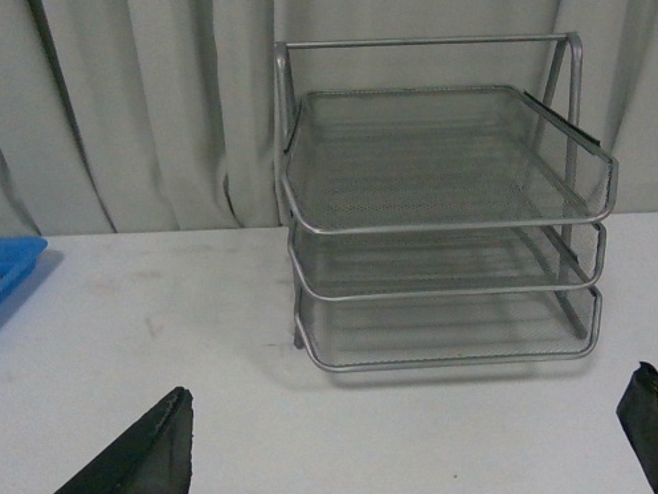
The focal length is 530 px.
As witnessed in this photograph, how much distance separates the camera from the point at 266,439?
0.422 metres

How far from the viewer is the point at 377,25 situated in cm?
61.5

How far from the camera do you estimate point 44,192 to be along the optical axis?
2.331 feet

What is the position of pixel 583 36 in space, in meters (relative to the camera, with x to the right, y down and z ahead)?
(0.296, -0.245, 0.612)

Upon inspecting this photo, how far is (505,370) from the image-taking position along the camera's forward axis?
47.8 centimetres

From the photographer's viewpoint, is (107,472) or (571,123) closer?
(107,472)

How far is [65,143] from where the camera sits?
672 mm

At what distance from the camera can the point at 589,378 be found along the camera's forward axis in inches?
18.21

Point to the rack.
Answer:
(444, 212)

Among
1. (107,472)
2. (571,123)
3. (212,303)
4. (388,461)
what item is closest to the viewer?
(107,472)

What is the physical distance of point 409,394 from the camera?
17.96 inches

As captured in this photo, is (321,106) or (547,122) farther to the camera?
(321,106)

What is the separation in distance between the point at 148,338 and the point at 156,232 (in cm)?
24.5

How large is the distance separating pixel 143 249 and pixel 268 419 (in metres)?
0.369

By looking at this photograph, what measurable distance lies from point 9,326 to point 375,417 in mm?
415

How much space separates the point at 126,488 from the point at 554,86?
2.126ft

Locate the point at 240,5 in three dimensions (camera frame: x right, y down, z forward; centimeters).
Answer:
(-9.3, -25.4, 56.9)

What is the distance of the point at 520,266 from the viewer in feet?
2.061
